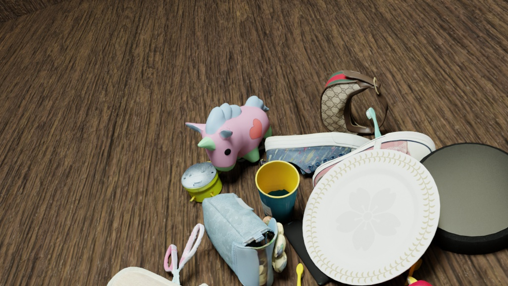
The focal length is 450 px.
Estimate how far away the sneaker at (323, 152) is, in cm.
94.4
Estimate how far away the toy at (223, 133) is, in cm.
99.0
